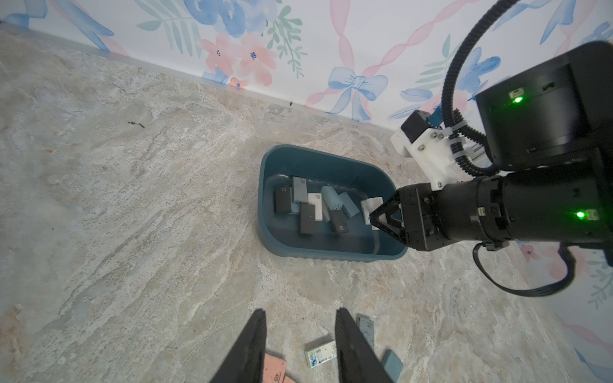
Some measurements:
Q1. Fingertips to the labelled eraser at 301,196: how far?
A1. 26.8 cm

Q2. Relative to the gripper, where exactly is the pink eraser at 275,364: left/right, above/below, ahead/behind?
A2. left 3.1 cm / down 19.1 cm / forward 7.7 cm

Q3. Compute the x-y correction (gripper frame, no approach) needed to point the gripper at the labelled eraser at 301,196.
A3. left 0.2 cm / down 7.6 cm

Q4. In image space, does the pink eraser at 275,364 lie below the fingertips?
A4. yes

